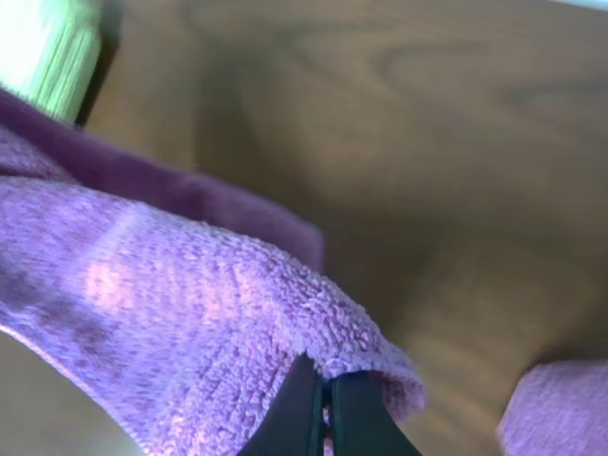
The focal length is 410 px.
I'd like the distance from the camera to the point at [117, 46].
0.391 m
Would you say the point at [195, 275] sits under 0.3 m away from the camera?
yes
